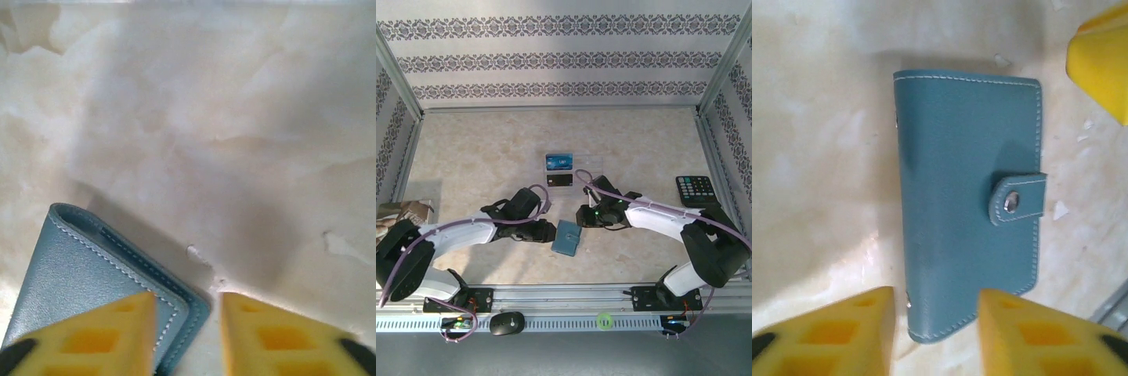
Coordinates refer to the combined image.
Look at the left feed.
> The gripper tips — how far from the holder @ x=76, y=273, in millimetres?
About 54 mm.
